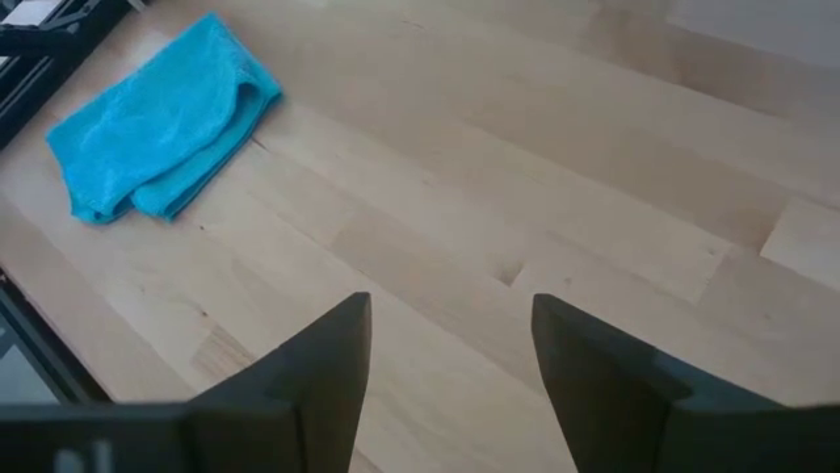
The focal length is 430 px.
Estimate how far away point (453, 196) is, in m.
0.316
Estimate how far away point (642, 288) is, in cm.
26.2
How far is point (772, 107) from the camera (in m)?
0.279
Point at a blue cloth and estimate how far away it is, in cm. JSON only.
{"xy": [147, 142], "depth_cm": 41.1}
